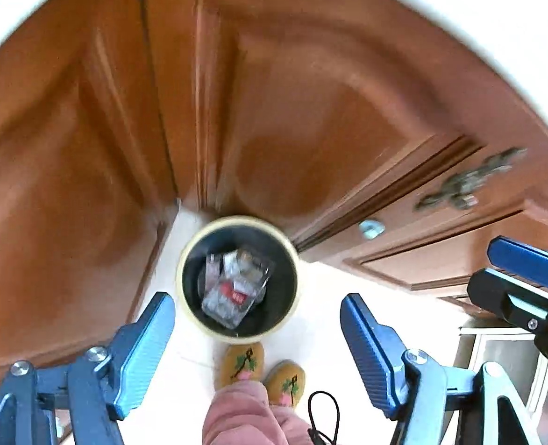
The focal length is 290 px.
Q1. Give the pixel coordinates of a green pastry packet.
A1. I can't spot any green pastry packet.

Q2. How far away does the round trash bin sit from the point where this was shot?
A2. 53.0 centimeters

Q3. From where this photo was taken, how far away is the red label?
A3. 64.0 centimeters

